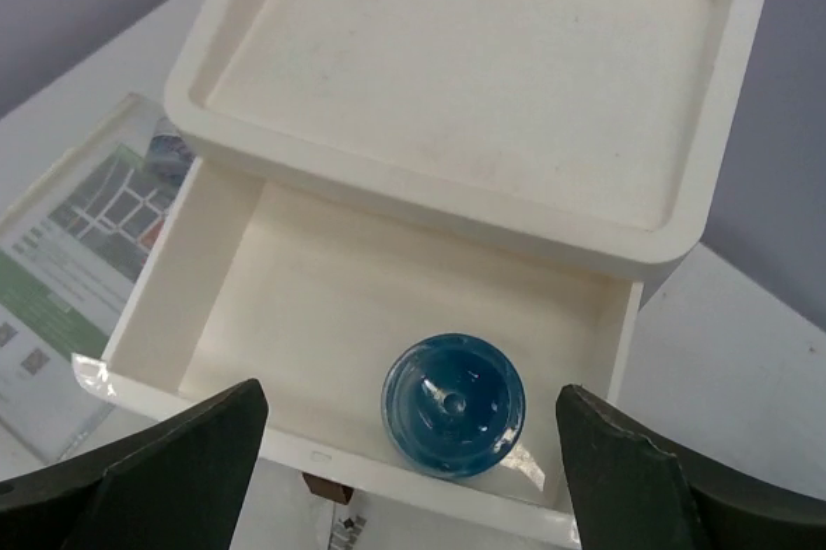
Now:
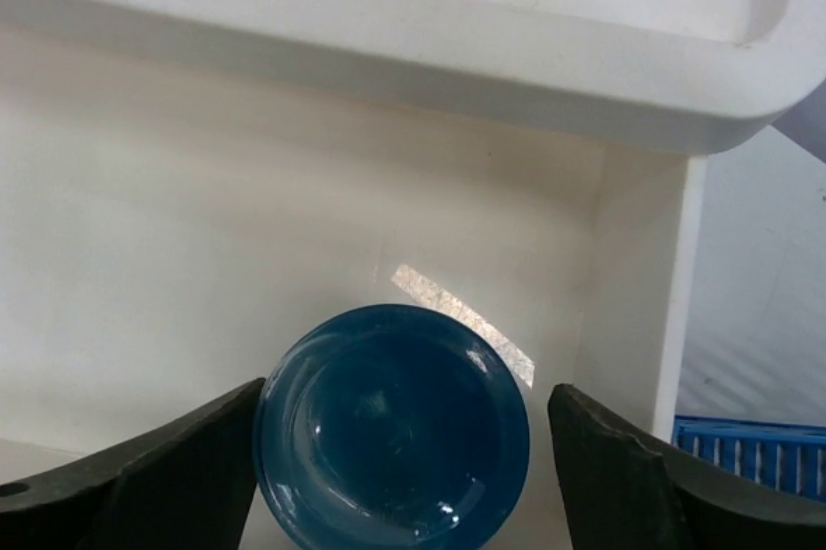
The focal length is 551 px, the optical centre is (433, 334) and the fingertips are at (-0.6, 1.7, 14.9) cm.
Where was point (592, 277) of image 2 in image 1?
[591, 356]
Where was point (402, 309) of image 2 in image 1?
[465, 338]
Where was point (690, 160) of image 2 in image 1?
[633, 283]
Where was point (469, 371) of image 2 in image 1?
[499, 375]
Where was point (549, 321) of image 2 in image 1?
[560, 376]
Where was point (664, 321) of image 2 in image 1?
[614, 369]
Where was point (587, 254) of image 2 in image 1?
[589, 342]
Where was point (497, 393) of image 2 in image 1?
[511, 388]
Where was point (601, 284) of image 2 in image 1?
[594, 359]
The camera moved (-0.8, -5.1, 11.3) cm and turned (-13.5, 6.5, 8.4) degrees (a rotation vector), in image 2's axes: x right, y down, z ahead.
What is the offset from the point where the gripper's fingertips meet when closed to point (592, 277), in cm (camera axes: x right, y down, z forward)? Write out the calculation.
In image 1: (591, 356)
Lens distortion: small
Corrected for the turn = (591, 356) rotated by (13.5, -6.5, -8.4) degrees = (520, 207)
Parallax in x = 520 - 592 = -72 px
Pixels from centre = 520 - 433 = 87 px
Depth = (focal length * move right - pixels from centre * move ahead) / parallax = (551 * (-0.8) - 87 * 11.3) / (-72) = (-440.8 - 983.1) / (-72) = -1423.9 / (-72) = 19.8 cm
Right of the camera = (x - centre x) * depth / focal length = (592 - 433) * 19.8 / 551 = 5.7 cm
Down from the camera = (y - centre y) * depth / focal length = (277 - 334) * 19.8 / 551 = -2.0 cm
Offset = (right, down, depth) - fingertips = (5.7, -2.0, 19.8) - (-0.6, 1.7, 14.9) = (6.3, -3.7, 4.9) cm
If I closed now, would that point be between the fingertips? no
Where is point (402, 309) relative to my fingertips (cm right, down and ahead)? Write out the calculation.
In image 1: (465, 338)
Lens distortion: small
Corrected for the turn = (465, 338) rotated by (13.5, -6.5, -8.4) degrees = (393, 206)
Parallax in y = 206 - 309 = -103 px
Pixels from centre = 206 - 334 = -128 px
Depth = (focal length * move down - pixels from centre * move ahead) / parallax = (551 * (-5.1) - (-128) * 11.3) / (-103) = (-2810.1 - (-1446.4)) / (-103) = -1363.7 / (-103) = 13.2 cm
Right of the camera = (x - centre x) * depth / focal length = (402 - 433) * 13.2 / 551 = -0.7 cm
Down from the camera = (y - centre y) * depth / focal length = (309 - 334) * 13.2 / 551 = -0.6 cm
Offset = (right, down, depth) - fingertips = (-0.7, -0.6, 13.2) - (-0.6, 1.7, 14.9) = (-0.1, -2.3, -1.7) cm
If I closed now, would that point be between the fingertips? no
